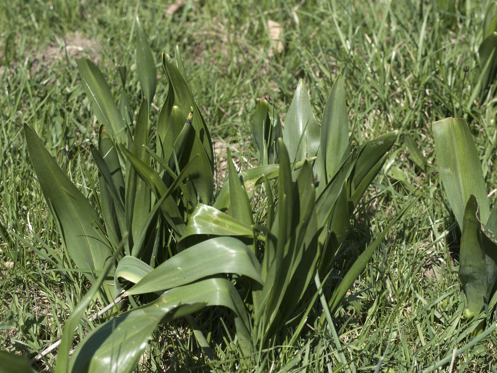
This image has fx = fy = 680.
dist the clump of broad green leaves at (203, 218) to the small twig on ground at (90, 319)?
[A] 37.7 cm [B] 19.7 cm
=> B
depth of the small twig on ground at (90, 319)
[A] 79.6 cm [B] 173.7 cm
=> A
Which is closest to the camera between the clump of broad green leaves at (203, 218) and point (384, 269)?
[A] the clump of broad green leaves at (203, 218) [B] point (384, 269)
=> A
